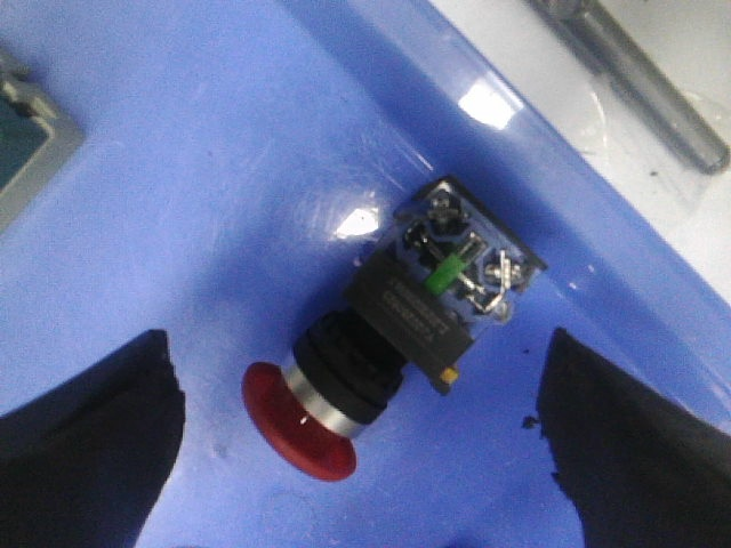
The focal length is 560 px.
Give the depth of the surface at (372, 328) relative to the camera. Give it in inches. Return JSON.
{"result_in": 5.5}
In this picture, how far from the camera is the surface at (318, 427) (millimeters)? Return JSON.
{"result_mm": 138}
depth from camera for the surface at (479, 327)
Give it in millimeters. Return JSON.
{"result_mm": 136}
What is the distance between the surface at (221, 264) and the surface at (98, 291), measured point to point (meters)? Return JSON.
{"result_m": 0.040}
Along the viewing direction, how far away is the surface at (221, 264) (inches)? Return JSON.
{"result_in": 6.7}
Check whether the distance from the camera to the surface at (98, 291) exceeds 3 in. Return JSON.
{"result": true}
